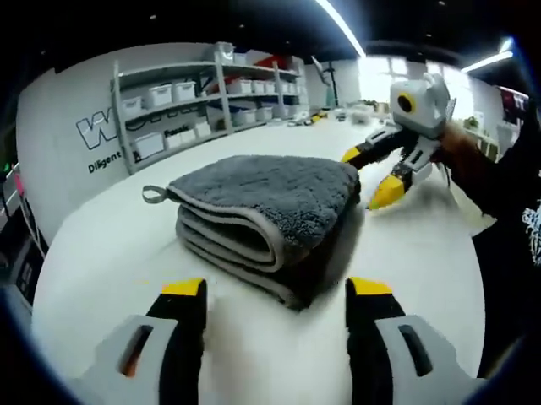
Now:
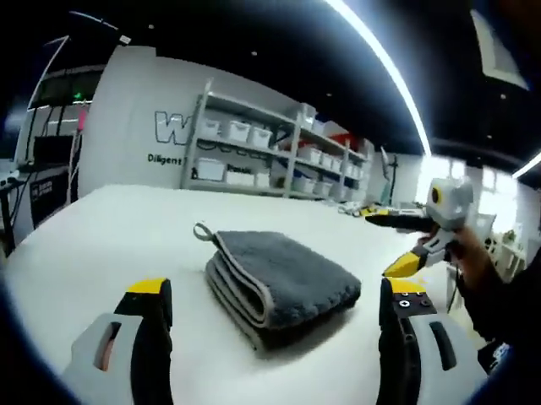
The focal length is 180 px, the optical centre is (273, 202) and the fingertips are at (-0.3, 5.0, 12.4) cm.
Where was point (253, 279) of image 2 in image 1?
[232, 209]
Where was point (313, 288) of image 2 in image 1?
[311, 189]
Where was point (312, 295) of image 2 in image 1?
[315, 197]
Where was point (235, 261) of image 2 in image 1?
[201, 203]
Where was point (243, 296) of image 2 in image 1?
[232, 240]
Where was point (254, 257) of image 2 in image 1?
[222, 189]
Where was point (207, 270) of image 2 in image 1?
[179, 234]
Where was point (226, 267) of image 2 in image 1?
[196, 217]
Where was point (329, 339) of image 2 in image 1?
[356, 249]
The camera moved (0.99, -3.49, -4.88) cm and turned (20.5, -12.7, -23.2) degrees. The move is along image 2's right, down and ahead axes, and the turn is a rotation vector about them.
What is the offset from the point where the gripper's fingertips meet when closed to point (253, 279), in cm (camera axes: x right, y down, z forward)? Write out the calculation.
Match in image 1: (232, 209)
Lens distortion: too large to triangulate
Depth ≈ 16.4 cm
Right of the camera ≈ -2.0 cm
Down from the camera ≈ 7.6 cm
From the fingertips = (right, down, depth) - fingertips = (-2.0, 7.6, 16.4) - (-0.3, 5.0, 12.4) = (-1.7, 2.6, 4.0) cm
Is that point where the fingertips would close? no
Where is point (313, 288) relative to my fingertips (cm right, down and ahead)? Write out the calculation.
Match in image 1: (311, 189)
Lens distortion: too large to triangulate
Depth ≈ 16.9 cm
Right of the camera ≈ 4.1 cm
Down from the camera ≈ 9.1 cm
From the fingertips = (right, down, depth) - fingertips = (4.1, 9.1, 16.9) - (-0.3, 5.0, 12.4) = (4.4, 4.1, 4.5) cm
Is that point where the fingertips would close? no
